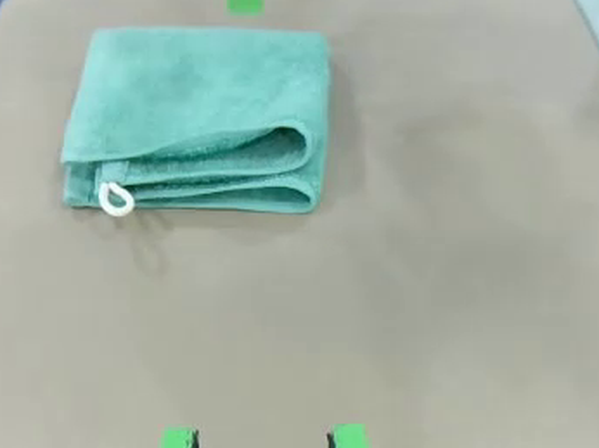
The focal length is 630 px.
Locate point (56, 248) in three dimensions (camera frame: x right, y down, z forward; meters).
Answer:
(-0.161, 0.014, 0.395)

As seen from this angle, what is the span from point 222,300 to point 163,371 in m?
0.057

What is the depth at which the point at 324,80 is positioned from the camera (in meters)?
0.465

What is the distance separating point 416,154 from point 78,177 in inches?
9.56

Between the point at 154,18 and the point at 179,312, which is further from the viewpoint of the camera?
the point at 154,18

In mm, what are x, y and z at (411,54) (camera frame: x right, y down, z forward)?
(97, -148, 529)

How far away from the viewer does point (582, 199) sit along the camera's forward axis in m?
0.439

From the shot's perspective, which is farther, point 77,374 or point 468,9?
point 468,9

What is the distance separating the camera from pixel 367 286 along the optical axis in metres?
0.386

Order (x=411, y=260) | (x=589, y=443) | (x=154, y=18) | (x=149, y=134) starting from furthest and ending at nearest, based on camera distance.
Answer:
1. (x=154, y=18)
2. (x=149, y=134)
3. (x=411, y=260)
4. (x=589, y=443)

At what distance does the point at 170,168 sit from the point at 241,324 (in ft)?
0.395

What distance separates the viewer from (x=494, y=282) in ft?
1.283

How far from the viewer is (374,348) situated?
1.183 ft

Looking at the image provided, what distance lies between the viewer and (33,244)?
397mm

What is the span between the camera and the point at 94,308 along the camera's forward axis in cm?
36.9

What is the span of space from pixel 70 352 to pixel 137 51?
0.260 meters

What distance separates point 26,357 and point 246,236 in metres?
0.159

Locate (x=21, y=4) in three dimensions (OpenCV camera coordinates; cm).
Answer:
(-28.0, -23.4, 57.9)

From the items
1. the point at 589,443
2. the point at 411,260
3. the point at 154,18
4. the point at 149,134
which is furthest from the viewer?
the point at 154,18

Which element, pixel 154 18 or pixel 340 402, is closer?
pixel 340 402

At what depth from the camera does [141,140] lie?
43.1cm

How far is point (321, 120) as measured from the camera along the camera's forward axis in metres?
0.439

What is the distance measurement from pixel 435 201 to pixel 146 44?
0.264 meters
